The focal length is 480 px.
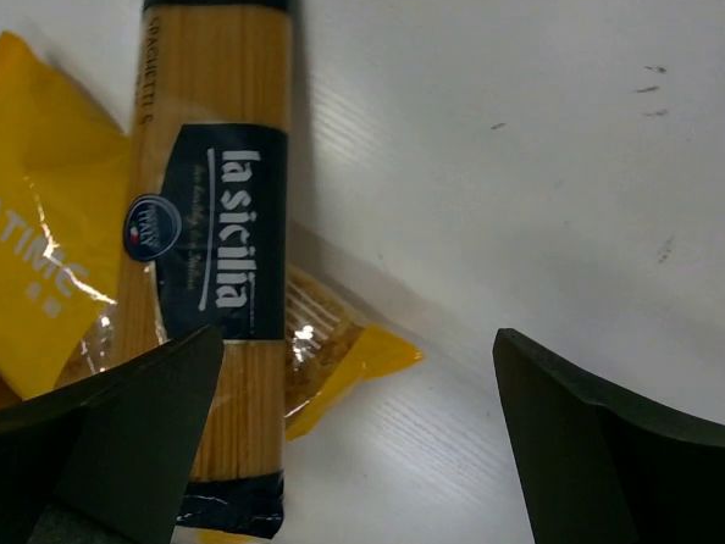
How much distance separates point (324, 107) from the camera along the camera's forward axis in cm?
27.0

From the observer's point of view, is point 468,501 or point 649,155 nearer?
point 649,155

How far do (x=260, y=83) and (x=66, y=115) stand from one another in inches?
4.43

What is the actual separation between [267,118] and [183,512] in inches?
7.40

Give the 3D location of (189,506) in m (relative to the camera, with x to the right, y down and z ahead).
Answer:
(-0.075, 0.103, 0.209)

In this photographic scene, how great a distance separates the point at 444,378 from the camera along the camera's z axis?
0.948ft

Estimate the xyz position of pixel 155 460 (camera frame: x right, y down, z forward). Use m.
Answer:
(-0.047, 0.042, 0.108)

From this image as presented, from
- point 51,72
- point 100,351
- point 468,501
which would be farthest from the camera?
point 468,501

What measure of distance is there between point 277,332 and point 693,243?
0.233 metres

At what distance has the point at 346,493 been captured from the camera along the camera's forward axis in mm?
309

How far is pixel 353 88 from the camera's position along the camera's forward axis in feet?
0.876

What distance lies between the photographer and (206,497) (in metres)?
0.208

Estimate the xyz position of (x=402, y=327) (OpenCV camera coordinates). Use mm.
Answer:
(24, 33, 287)

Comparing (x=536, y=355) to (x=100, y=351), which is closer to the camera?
(x=536, y=355)

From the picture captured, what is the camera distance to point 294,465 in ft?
1.011

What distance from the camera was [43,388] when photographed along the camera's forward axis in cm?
25.2

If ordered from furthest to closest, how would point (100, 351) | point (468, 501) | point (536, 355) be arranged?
1. point (468, 501)
2. point (100, 351)
3. point (536, 355)

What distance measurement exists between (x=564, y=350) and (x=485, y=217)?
9.2cm

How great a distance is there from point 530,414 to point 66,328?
22.6 centimetres

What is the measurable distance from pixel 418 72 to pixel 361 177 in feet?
0.212

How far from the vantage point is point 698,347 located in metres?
0.271

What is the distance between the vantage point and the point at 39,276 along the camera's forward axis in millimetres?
241

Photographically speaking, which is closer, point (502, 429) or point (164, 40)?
point (164, 40)
